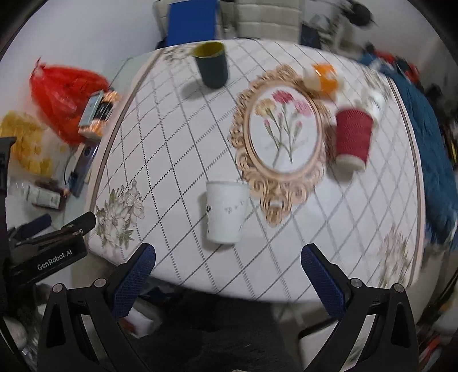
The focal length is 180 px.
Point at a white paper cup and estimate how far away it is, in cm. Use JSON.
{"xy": [228, 198], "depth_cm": 25.2}
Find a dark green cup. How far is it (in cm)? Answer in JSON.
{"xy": [209, 57], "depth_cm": 27.4}
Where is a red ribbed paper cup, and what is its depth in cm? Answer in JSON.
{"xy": [355, 123], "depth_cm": 24.4}
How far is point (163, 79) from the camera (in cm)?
41.1
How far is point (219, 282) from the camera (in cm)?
29.0
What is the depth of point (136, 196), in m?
0.344
